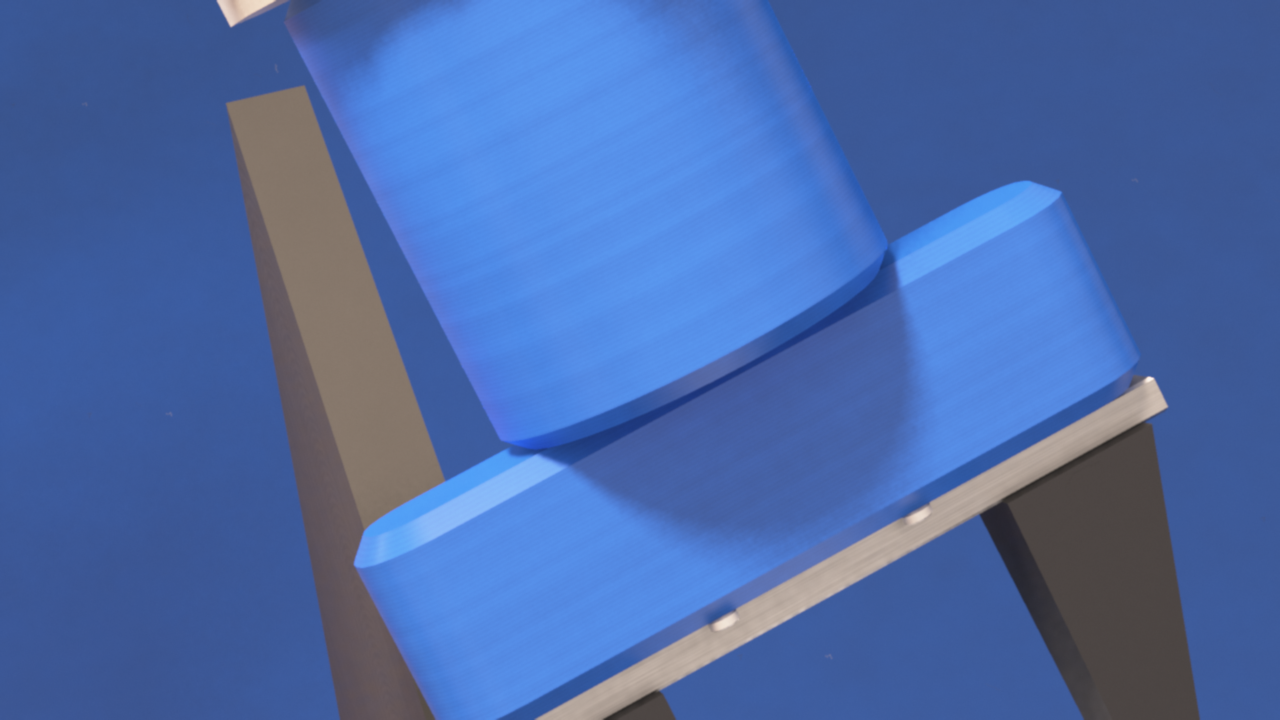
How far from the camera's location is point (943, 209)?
7.680 ft

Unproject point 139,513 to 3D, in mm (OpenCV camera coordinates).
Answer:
(-335, 103, 2164)

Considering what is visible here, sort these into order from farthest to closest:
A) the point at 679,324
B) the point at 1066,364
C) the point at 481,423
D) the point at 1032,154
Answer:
1. the point at 1032,154
2. the point at 481,423
3. the point at 1066,364
4. the point at 679,324

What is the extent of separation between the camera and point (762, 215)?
46.5cm

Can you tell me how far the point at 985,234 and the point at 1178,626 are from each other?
0.069 meters

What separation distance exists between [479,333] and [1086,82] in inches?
78.88

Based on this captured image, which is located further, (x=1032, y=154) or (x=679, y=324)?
(x=1032, y=154)

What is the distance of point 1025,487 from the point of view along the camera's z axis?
0.499m

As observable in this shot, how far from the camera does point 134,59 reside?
8.266 ft

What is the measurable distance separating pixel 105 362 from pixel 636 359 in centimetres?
184.8

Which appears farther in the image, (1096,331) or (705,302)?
(1096,331)

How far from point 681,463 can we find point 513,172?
0.053 meters

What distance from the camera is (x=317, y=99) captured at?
2471 millimetres

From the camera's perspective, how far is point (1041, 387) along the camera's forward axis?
492 millimetres

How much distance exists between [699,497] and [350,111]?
0.077 meters

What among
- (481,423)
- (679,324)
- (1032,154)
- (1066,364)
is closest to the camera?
(679,324)

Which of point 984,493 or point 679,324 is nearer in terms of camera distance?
point 679,324

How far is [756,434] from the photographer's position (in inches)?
19.06

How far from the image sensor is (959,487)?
49.7 cm

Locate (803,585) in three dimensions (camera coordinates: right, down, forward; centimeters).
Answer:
(2.5, 3.4, 49.3)

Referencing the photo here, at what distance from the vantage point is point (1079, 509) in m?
0.498

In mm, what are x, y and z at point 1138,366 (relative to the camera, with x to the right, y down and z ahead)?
(342, 4, 2213)
